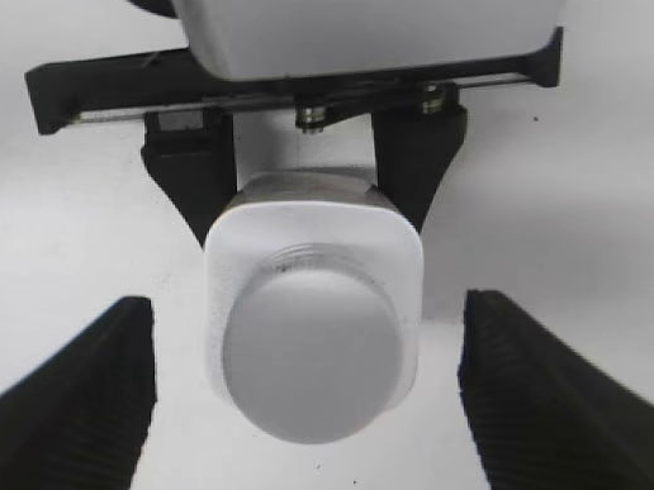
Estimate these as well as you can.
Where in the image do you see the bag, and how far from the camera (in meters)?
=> No bag in view, so I can't say.
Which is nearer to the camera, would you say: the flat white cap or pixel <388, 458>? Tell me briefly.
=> The closer one is the flat white cap.
